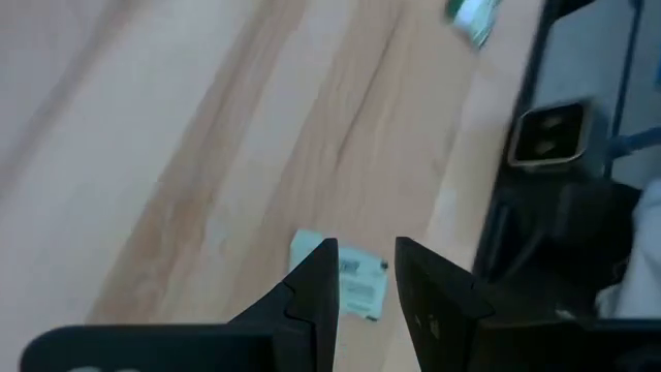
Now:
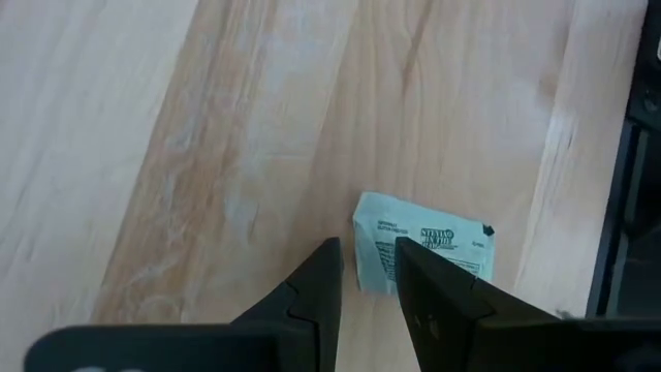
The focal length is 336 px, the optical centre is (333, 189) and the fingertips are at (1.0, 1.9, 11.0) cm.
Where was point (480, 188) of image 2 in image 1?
[382, 235]
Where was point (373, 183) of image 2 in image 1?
[308, 223]
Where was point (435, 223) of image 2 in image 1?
[348, 256]
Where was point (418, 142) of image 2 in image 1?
[343, 199]
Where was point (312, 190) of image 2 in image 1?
[265, 225]
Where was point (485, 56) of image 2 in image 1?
[396, 146]
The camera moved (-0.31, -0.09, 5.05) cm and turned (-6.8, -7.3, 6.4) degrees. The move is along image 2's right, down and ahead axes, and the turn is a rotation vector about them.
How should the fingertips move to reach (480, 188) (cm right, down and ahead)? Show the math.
Match in image 1: (382, 235)
Lens distortion: small
Corrected for the turn = (382, 235) rotated by (6.8, 7.3, -6.4) degrees = (429, 187)
Parallax in x = 429 - 480 = -51 px
Pixels from centre = 429 - 333 = 96 px
Depth = (focal length · move right - pixels from centre · move ahead) / parallax = (336 · (-0.31) - 96 · 5.05) / (-51) = (-104.16 - 484.8) / (-51) = -588.96 / (-51) = 11.5 cm
Right of the camera = (x - centre x) · depth / focal length = (480 - 333) · 11.5 / 336 = 5.0 cm
Down from the camera = (y - centre y) · depth / focal length = (188 - 189) · 11.5 / 336 = 0.0 cm
Offset = (right, down, depth) - fingertips = (5.0, 0.0, 11.5) - (1.0, 1.9, 11.0) = (4.0, -1.9, 0.5) cm
Between the fingers? maybe
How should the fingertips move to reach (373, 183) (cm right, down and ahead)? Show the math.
Match in image 1: (308, 223)
Lens distortion: small
Corrected for the turn = (308, 223) rotated by (6.8, 7.3, -6.4) degrees = (353, 183)
Parallax in x = 353 - 373 = -20 px
Pixels from centre = 353 - 333 = 20 px
Depth = (focal length · move right - pixels from centre · move ahead) / parallax = (336 · (-0.31) - 20 · 5.05) / (-20) = (-104.16 - 101) / (-20) = -205.16 / (-20) = 10.3 cm
Right of the camera = (x - centre x) · depth / focal length = (373 - 333) · 10.3 / 336 = 1.2 cm
Down from the camera = (y - centre y) · depth / focal length = (183 - 189) · 10.3 / 336 = -0.2 cm
Offset = (right, down, depth) - fingertips = (1.2, -0.2, 10.3) - (1.0, 1.9, 11.0) = (0.2, -2.1, -0.7) cm
Between the fingers? no
